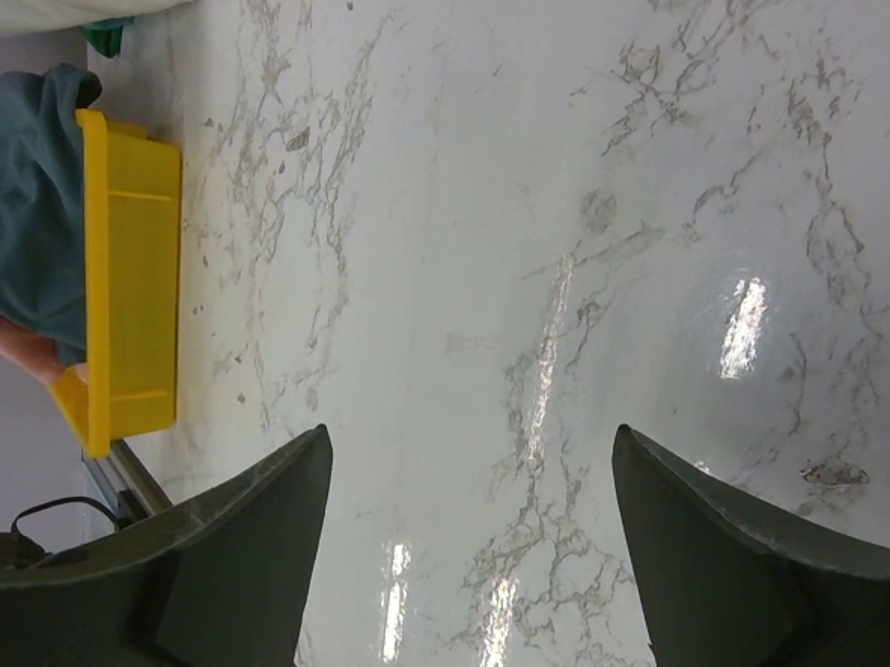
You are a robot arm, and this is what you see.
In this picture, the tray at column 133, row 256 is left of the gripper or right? left
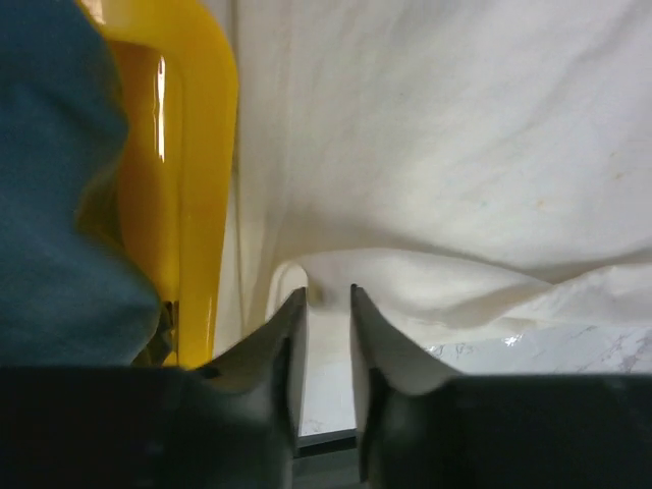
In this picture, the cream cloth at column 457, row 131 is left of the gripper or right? right
